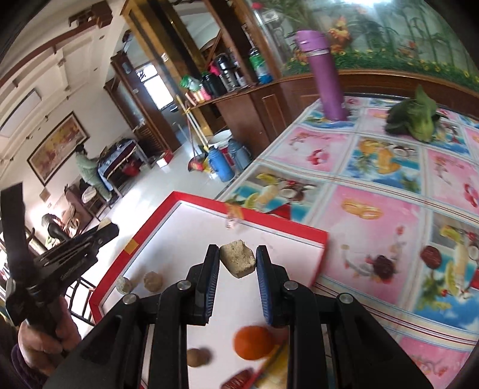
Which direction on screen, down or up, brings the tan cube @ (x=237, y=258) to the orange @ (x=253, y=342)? down
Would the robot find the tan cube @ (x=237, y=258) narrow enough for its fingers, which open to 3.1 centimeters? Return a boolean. true
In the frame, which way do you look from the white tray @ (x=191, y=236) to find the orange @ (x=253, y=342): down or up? down
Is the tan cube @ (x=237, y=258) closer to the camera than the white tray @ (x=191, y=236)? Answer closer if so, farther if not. closer
